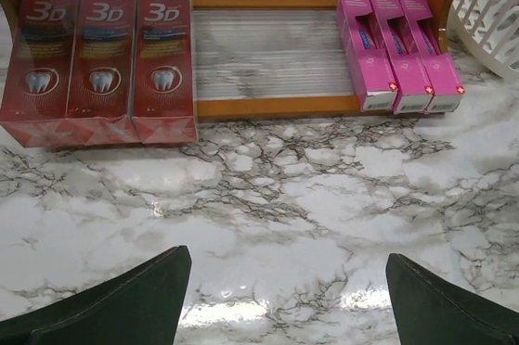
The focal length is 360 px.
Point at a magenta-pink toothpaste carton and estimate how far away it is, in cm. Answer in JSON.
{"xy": [448, 91], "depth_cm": 39.8}
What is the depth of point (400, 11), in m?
0.444
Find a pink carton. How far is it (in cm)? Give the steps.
Location: (369, 68)
Edge pixels: (347, 57), (378, 48)
Size in pixels = sqrt((378 - 347)^2 + (57 - 48)^2) = 32 px
True size ≈ 3.6 cm
Distance from the camera = focal length * true size / size in pixels = 360 * 3.6 / 32 = 40.5 cm
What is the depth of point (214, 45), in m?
0.455
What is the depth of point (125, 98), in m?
0.342
